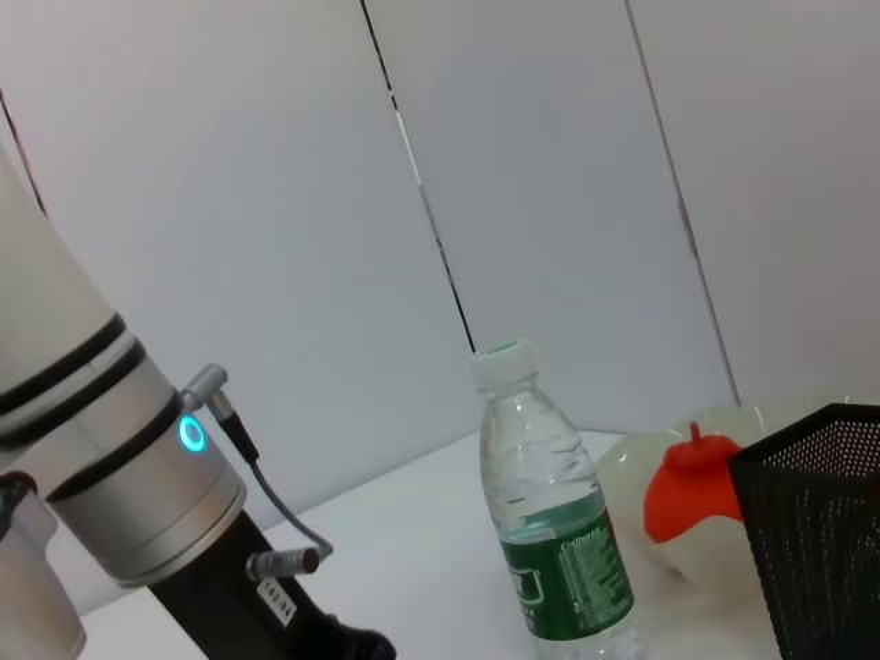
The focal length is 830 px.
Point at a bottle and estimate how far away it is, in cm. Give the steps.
Pixel: (557, 528)
Edges: (494, 526), (601, 493)
Apparent size = √((601 − 494)² + (526 − 493)²) = 112 px
Actual size ≈ 5.7 cm
Depth = focal length × actual size ÷ apparent size = 830 × 5.7 ÷ 112 = 42.2 cm
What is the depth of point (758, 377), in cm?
65.4
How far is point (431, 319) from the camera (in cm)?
100.4
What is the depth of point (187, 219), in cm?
88.7
